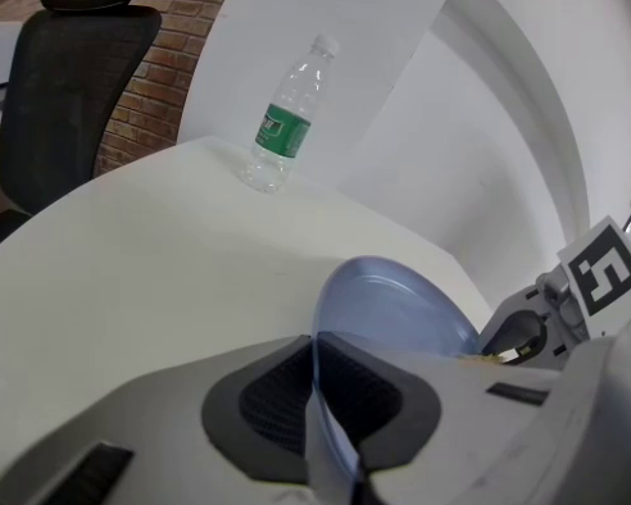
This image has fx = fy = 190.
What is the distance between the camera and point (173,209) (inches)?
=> Close to 6.1 in.
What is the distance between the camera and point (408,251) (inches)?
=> Close to 15.4 in.
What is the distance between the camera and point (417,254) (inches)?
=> Close to 16.1 in.
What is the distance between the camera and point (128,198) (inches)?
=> Close to 5.1 in.
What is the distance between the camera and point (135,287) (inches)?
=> Close to 3.7 in.
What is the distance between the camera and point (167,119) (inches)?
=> Close to 17.7 in.
